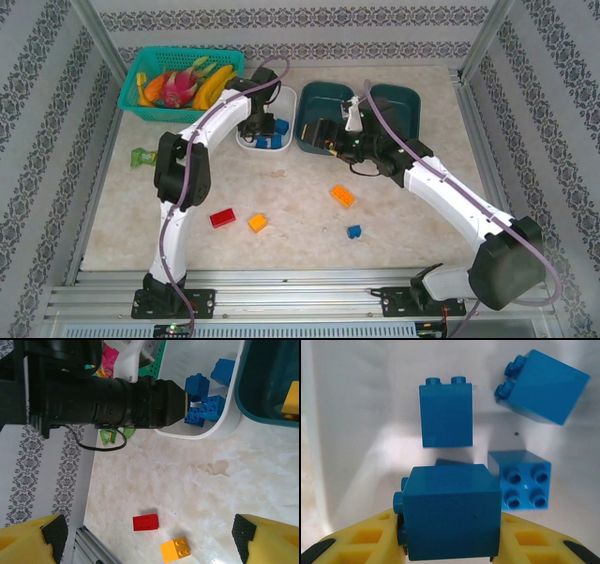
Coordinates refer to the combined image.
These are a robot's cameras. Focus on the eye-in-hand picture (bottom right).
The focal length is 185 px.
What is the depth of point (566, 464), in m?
0.138
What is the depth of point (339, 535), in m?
0.066
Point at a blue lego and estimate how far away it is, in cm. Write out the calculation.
Location: (450, 508)
Edges: (395, 512), (501, 508)
Size in pixels = √((501 - 395)² + (512 - 508)²) = 106 px
Real size ≈ 4.3 cm
Depth = focal length × real size / size in pixels = 185 × 4.3 / 106 = 7.5 cm
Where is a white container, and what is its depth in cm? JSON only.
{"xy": [352, 433], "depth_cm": 11.1}
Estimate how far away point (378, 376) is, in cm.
13.0
